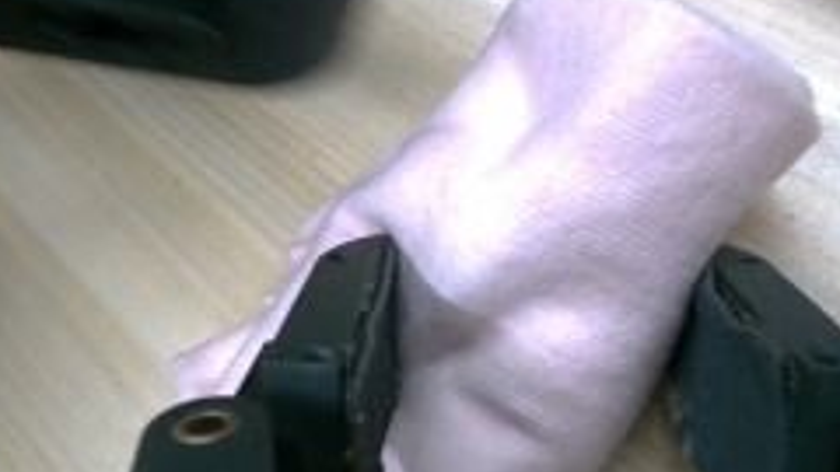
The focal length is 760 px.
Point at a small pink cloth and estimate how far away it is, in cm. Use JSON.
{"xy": [624, 124], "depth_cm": 7.7}
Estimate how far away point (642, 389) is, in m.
0.09
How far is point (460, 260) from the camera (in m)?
0.08
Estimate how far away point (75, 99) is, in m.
0.16
